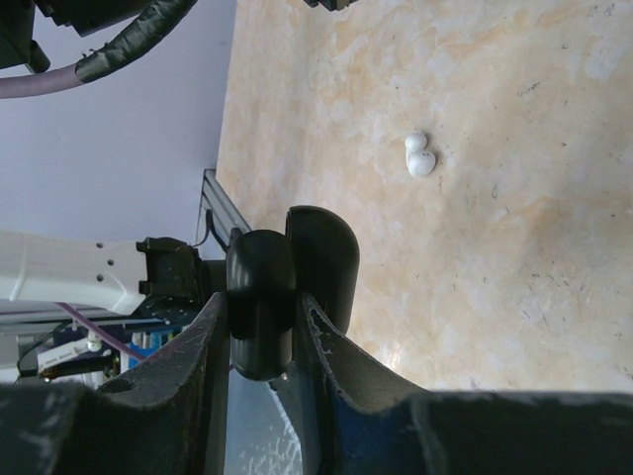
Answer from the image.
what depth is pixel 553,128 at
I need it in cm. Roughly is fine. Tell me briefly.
The depth at pixel 553,128 is 21 cm.
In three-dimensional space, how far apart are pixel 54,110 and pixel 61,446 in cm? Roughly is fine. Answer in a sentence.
The vector from pixel 54,110 to pixel 61,446 has a length of 72 cm.
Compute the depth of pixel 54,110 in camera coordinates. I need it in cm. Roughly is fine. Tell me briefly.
Pixel 54,110 lies at roughly 61 cm from the camera.
